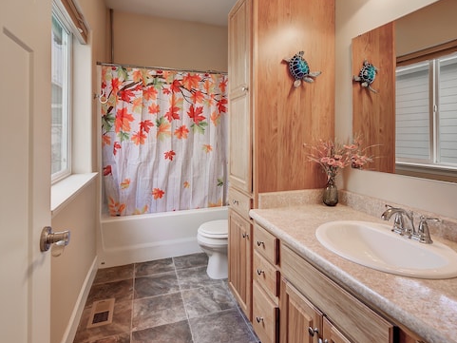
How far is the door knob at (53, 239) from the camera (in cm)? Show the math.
Edges: (39, 239), (70, 239)
Real span ≈ 8.8 cm
Span in pixels = 70 − 39 = 31 px
Focal length ≈ 260 px
Depth = focal length × real span / span in pixels = 260 × 8.8 / 31 = 73.8 cm
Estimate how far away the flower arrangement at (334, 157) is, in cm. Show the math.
Edges: (305, 157), (373, 157)
Real span ≈ 39.8 cm
Span in pixels = 373 − 305 = 68 px
Depth = focal length × real span / span in pixels = 260 × 39.8 / 68 = 152.2 cm
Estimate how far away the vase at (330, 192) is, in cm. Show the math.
Edges: (330, 178), (330, 206)
Real span ≈ 16.6 cm
Span in pixels = 206 − 178 = 28 px
Depth = focal length × real span / span in pixels = 260 × 16.6 / 28 = 154.1 cm
